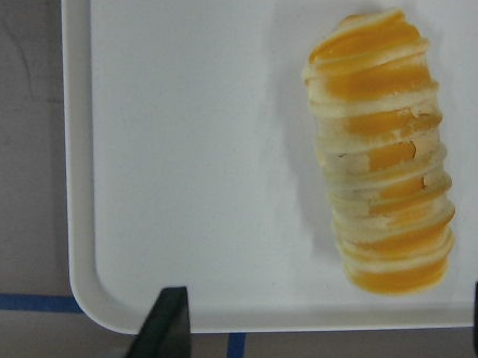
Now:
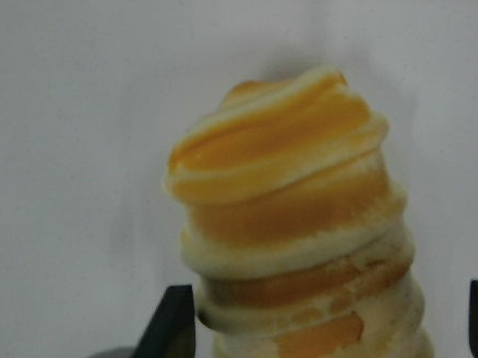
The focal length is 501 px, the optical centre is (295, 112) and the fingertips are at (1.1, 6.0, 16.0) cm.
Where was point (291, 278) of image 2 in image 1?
[379, 117]
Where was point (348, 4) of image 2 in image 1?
out of view
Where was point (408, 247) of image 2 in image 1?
[439, 112]
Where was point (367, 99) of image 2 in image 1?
[417, 27]
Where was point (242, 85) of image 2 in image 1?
[350, 16]
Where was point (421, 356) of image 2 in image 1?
[445, 178]
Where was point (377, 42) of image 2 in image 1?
out of view
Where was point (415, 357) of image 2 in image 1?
[442, 177]
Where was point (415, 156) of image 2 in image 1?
[440, 69]
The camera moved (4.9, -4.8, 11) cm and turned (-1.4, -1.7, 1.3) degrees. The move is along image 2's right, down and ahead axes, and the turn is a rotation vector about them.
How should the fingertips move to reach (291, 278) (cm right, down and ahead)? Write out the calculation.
Same point in image 1: (379, 117)
Lens distortion: small
Without the rotation = (379, 117) rotated by (1.4, 1.7, -1.3) degrees = (394, 103)
Disparity in y = 103 - 278 = -175 px
Pixels from centre = 103 - 112 = -9 px
Depth = (focal length · move down - pixels from centre · move ahead) / disparity = (501 · (-4.8) - (-9) · 11) / (-175) = (-2404.8 - (-99)) / (-175) = -2305.8 / (-175) = 13.2 cm
Right of the camera = (x - centre x) · depth / focal length = (291 - 295) · 13.2 / 501 = -0.1 cm
Down from the camera = (y - centre y) · depth / focal length = (278 - 112) · 13.2 / 501 = 4.4 cm
Offset = (right, down, depth) - fingertips = (-0.1, 4.4, 13.2) - (1.1, 6.0, 16.0) = (-1.2, -1.6, -2.8) cm
Would the fingertips close on that exact spot? no
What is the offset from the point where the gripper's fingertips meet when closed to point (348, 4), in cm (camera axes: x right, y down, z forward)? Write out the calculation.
Same point in image 1: out of view, so can't triangulate
Depth by eye ≈ 15.8 cm
Right of the camera = (x - centre x) · depth / focal length = (348 - 295) · 15.8 / 501 = 1.7 cm
Down from the camera = (y - centre y) · depth / focal length = (4 - 112) · 15.8 / 501 = -3.4 cm
Offset = (right, down, depth) - fingertips = (1.7, -3.4, 15.8) - (1.1, 6.0, 16.0) = (0.6, -9.4, -0.2) cm
Would the fingertips close on that exact spot? no
